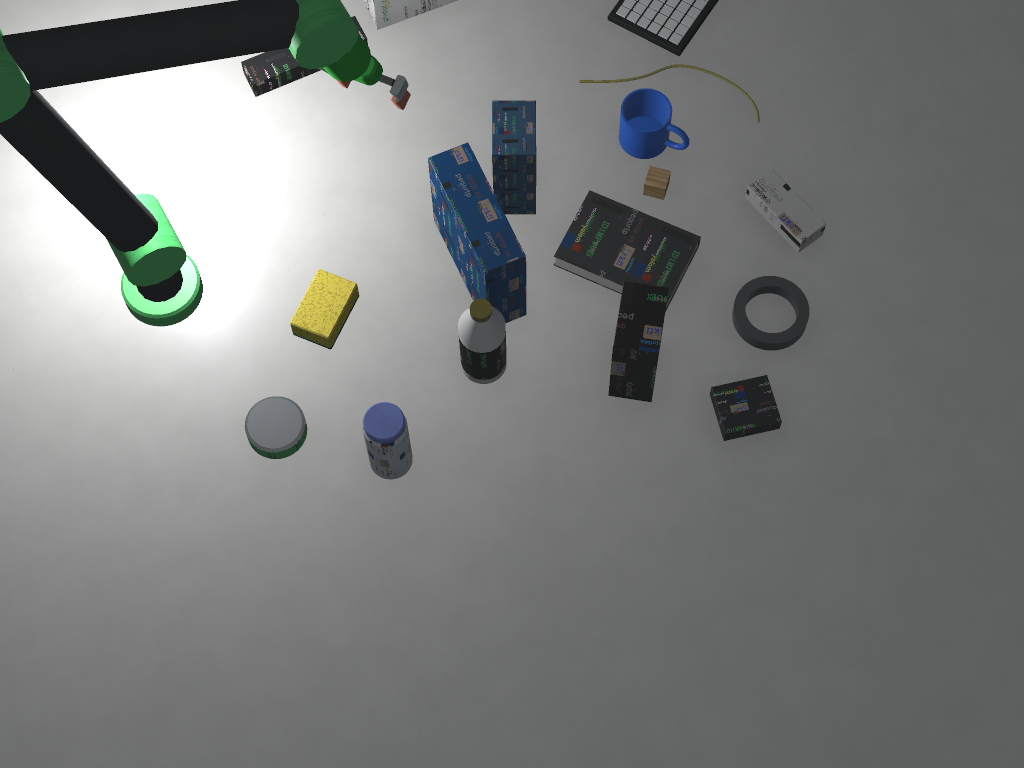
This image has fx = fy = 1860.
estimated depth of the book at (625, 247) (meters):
2.72
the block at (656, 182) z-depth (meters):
2.76
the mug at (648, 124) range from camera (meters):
2.84
